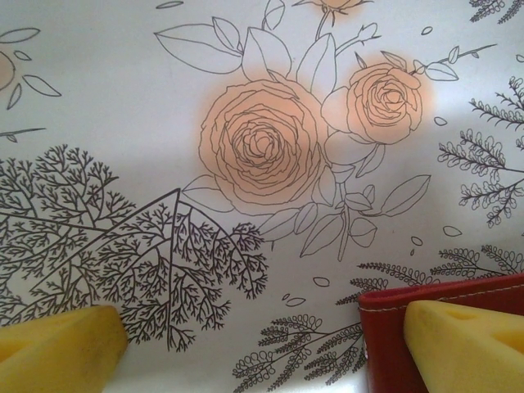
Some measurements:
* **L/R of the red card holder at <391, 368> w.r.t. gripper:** right
